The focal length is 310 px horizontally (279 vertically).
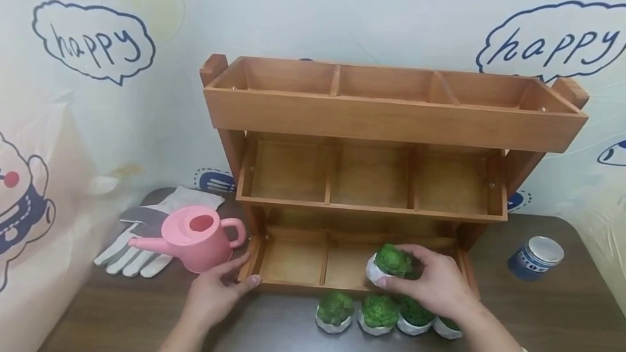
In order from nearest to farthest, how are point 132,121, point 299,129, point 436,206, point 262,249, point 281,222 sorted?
point 299,129 → point 436,206 → point 132,121 → point 262,249 → point 281,222

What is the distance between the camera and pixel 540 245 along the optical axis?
0.549 metres

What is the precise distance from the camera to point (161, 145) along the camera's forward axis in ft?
2.086

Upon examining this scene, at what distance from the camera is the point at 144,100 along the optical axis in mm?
526

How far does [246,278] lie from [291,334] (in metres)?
0.131

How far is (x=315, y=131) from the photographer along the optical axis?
35.5cm

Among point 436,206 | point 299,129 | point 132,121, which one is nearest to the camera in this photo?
point 299,129

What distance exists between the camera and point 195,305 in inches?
18.37

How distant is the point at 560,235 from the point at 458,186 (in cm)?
40.3

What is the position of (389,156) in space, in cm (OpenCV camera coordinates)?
(12.8, -3.6, 51.8)

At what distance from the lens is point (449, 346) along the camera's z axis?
491 mm

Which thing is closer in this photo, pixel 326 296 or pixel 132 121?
pixel 326 296

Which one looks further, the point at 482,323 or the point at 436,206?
the point at 436,206

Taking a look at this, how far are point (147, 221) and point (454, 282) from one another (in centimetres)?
64.6

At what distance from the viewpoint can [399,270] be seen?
0.468m

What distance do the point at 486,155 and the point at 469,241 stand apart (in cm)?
18.4

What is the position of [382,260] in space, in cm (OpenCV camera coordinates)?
(11.0, 14.8, 47.8)

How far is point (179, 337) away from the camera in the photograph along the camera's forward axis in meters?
0.432

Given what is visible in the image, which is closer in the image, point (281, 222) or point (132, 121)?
point (132, 121)

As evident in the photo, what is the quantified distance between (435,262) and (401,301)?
12.4 cm

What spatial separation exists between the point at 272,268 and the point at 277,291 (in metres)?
0.080

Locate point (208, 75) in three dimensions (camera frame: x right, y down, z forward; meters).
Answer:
(-0.112, -0.120, 0.361)

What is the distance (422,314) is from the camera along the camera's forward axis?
1.574ft
